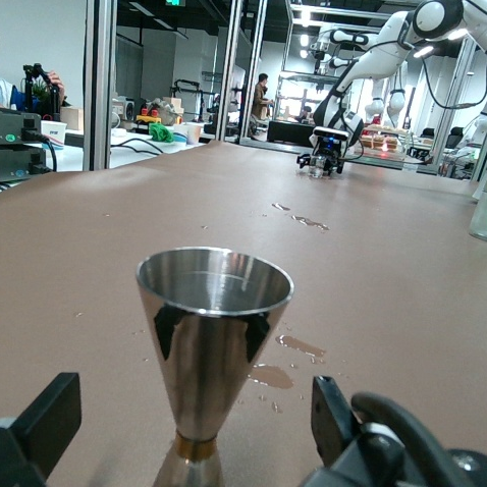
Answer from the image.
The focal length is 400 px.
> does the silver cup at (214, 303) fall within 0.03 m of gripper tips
no
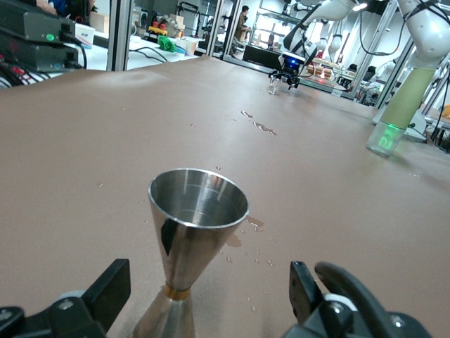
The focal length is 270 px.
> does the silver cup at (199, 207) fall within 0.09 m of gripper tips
yes
